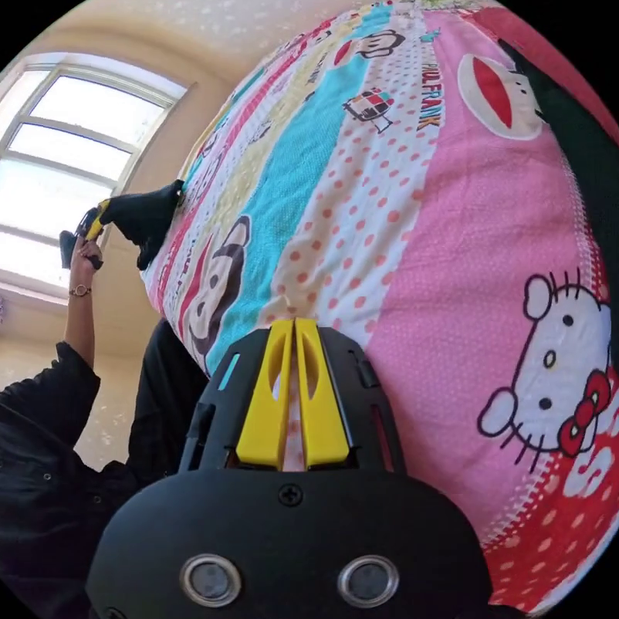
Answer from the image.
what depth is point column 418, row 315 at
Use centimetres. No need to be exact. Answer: 8 cm.
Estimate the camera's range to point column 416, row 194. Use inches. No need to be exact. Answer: 3 in.
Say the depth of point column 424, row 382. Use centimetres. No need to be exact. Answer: 8 cm.
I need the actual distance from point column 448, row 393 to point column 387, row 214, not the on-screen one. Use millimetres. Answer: 82 mm.
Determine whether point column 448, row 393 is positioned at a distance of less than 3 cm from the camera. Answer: Nope.
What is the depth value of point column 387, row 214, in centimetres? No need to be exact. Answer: 10 cm.
